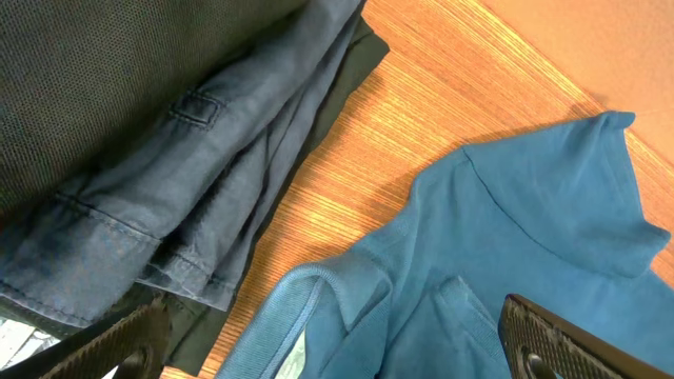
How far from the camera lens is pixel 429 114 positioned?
11.64 inches

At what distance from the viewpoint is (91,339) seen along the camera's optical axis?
67mm

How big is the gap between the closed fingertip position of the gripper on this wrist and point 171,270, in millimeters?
92

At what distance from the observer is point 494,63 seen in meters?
0.325

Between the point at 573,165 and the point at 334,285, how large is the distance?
0.910 ft

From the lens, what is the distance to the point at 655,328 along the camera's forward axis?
1.219 ft

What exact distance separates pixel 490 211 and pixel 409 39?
0.547ft

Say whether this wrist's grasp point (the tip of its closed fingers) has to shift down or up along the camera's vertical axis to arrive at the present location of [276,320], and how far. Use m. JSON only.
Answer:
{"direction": "down", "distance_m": 0.053}

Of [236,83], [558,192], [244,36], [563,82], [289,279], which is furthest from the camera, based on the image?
[563,82]

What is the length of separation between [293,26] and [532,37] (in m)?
0.282

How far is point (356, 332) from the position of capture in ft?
0.778

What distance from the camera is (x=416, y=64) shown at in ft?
0.968

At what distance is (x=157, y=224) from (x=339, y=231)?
0.142m

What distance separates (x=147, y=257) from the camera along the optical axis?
139 millimetres

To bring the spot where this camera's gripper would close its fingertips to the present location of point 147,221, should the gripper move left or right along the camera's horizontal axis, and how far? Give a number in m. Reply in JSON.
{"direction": "left", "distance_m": 0.076}

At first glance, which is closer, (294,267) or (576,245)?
(294,267)

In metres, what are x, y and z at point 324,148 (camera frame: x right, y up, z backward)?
(-0.010, 0.031, -0.261)

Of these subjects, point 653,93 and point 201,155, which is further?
point 653,93

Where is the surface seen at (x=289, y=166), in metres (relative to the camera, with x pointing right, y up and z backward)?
(-0.027, 0.013, -0.191)

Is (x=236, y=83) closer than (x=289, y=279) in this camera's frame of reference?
Yes

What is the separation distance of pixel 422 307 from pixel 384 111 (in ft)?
0.530

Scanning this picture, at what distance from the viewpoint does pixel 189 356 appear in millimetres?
178

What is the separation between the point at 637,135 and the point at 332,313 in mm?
408

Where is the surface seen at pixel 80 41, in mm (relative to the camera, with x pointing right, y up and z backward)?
(-78, 45, -103)

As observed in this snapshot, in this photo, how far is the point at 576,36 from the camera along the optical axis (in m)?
0.314

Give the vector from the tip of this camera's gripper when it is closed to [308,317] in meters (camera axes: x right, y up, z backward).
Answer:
(-0.020, -0.056, -0.144)

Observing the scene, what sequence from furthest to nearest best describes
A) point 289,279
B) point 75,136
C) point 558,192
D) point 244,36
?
1. point 558,192
2. point 289,279
3. point 244,36
4. point 75,136
